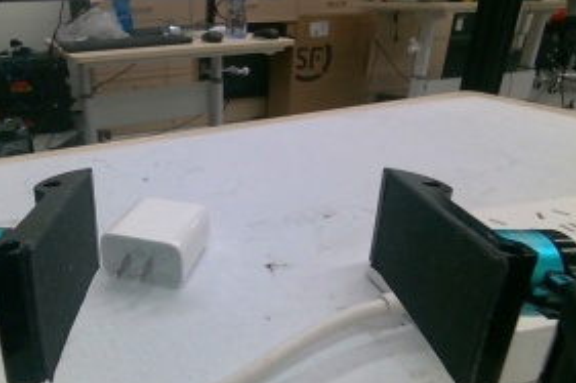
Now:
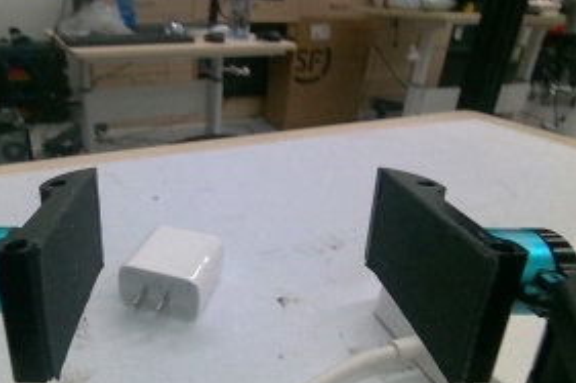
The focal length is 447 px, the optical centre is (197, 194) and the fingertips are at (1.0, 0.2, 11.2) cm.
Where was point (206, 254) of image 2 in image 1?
[190, 221]
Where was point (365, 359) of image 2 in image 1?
[353, 312]
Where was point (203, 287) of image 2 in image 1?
[188, 253]
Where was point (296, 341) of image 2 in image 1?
[284, 303]
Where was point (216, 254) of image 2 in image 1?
[201, 222]
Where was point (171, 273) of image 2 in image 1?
[153, 238]
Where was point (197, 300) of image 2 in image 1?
[181, 265]
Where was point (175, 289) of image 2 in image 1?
[157, 255]
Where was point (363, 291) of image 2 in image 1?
[355, 255]
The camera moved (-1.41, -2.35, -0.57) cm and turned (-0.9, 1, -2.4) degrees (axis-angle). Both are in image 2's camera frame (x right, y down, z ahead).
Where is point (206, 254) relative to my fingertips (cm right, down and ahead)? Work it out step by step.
In image 1: (190, 221)
Lens distortion: small
With the camera's turn undone = (190, 221) rotated by (0.9, -1, 2.4) degrees = (181, 213)
Parallax in y = 213 - 254 = -41 px
Pixels from centre = 213 - 194 = 19 px
Depth = (focal length * move down - pixels from centre * move ahead) / parallax = (447 * (-2.35) - 19 * (-0.57)) / (-41) = (-1050.45 - (-10.83)) / (-41) = -1039.62 / (-41) = 25.4 cm
Right of the camera = (x - centre x) * depth / focal length = (206 - 197) * 25.4 / 447 = 0.5 cm
Down from the camera = (y - centre y) * depth / focal length = (254 - 194) * 25.4 / 447 = 3.4 cm
Offset = (right, down, depth) - fingertips = (0.5, 3.4, 25.4) - (1.0, 0.2, 11.2) = (-0.5, 3.2, 14.2) cm
Between the fingers? no
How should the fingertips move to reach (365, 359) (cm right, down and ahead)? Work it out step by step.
In image 1: (353, 312)
Lens distortion: small
With the camera's turn undone = (353, 312) rotated by (0.9, -1, 2.4) degrees = (339, 310)
Parallax in y = 310 - 359 = -49 px
Pixels from centre = 310 - 194 = 116 px
Depth = (focal length * move down - pixels from centre * move ahead) / parallax = (447 * (-2.35) - 116 * (-0.57)) / (-49) = (-1050.45 - (-66.12)) / (-49) = -984.33 / (-49) = 20.1 cm
Right of the camera = (x - centre x) * depth / focal length = (365 - 197) * 20.1 / 447 = 7.6 cm
Down from the camera = (y - centre y) * depth / focal length = (359 - 194) * 20.1 / 447 = 7.4 cm
Offset = (right, down, depth) - fingertips = (7.6, 7.4, 20.1) - (1.0, 0.2, 11.2) = (6.6, 7.2, 8.9) cm
Between the fingers? no
